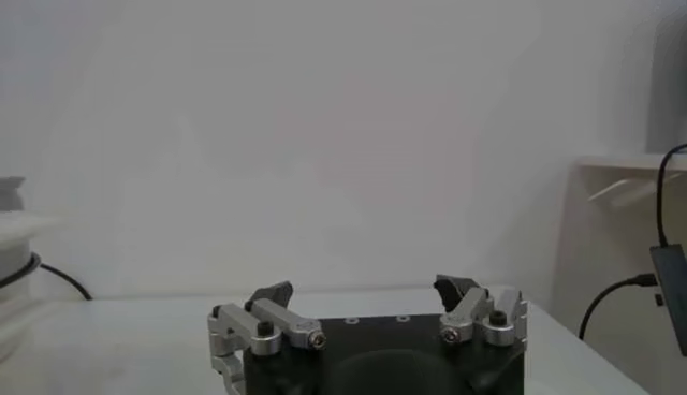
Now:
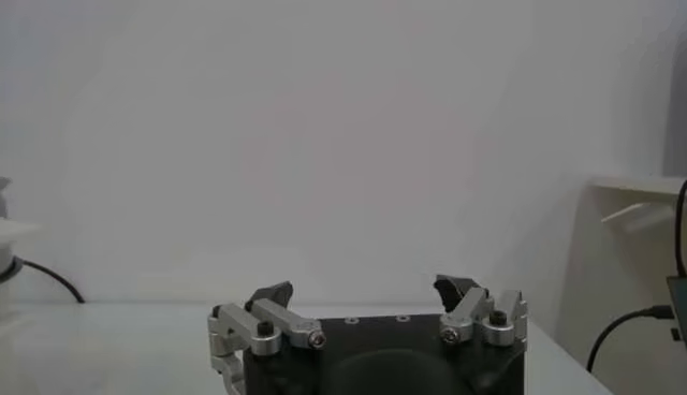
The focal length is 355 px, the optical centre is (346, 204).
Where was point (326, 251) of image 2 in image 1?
[328, 239]
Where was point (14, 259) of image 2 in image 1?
[32, 255]
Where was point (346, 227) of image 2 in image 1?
[345, 214]
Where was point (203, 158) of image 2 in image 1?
[203, 153]
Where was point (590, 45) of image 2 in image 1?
[575, 29]
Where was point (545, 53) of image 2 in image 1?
[532, 38]
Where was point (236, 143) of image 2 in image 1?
[235, 137]
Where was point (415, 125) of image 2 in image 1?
[409, 112]
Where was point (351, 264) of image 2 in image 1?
[352, 250]
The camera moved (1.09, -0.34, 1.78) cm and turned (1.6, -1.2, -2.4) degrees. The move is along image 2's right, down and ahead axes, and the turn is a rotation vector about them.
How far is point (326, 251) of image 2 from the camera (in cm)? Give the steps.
Match in image 1: (328, 239)
Lens distortion: small
Corrected for the turn = (328, 239) rotated by (-1.6, 1.2, 2.4) degrees = (334, 248)
Disparity in x = 334 - 326 = 8 px, too small to triangulate
Estimated depth ≈ 57.3 cm
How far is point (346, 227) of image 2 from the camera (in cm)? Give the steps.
Match in image 1: (345, 214)
Lens distortion: small
Corrected for the turn = (345, 214) rotated by (-1.6, 1.2, 2.4) degrees = (352, 224)
Disparity in x = 352 - 346 = 6 px, too small to triangulate
Estimated depth ≈ 56.6 cm
